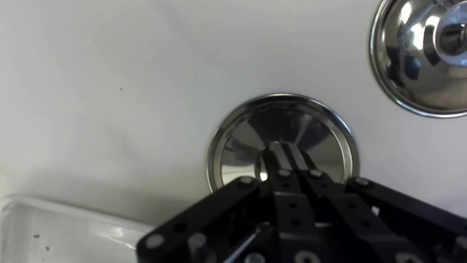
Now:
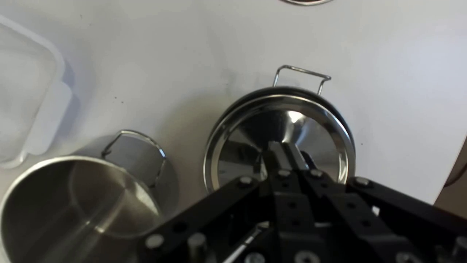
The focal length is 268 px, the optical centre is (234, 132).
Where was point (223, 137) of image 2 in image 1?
moved
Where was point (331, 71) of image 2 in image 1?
out of view
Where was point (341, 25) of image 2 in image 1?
out of view
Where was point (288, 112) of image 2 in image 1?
moved
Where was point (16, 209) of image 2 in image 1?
out of view
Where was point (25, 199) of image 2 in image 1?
out of view
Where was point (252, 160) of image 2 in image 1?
moved
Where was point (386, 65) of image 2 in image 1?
out of view
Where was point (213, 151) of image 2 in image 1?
moved
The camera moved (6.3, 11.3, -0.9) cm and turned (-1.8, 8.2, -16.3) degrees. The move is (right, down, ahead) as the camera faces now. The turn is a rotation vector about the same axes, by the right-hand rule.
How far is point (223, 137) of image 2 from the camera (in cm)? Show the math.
Same point in image 1: it moved, so can't triangulate
Depth ≈ 18.4 cm
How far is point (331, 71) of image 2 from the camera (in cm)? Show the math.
Same point in image 1: out of view, so can't triangulate
Depth ≈ 20.5 cm
